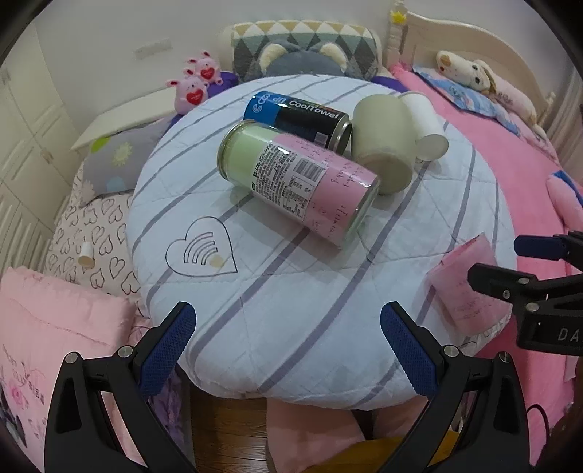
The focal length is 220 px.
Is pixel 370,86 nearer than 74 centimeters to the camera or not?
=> Yep
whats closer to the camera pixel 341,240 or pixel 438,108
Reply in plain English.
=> Pixel 341,240 is nearer.
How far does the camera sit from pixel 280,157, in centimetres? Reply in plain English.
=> Depth: 15.9 centimeters.
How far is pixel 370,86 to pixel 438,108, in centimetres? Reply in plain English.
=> Around 54.7 centimeters, point to point.
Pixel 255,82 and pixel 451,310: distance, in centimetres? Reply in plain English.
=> About 48.3 centimeters, straight-line.
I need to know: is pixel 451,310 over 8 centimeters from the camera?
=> Yep
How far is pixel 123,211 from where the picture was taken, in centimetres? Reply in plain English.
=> Its depth is about 74.5 centimeters.
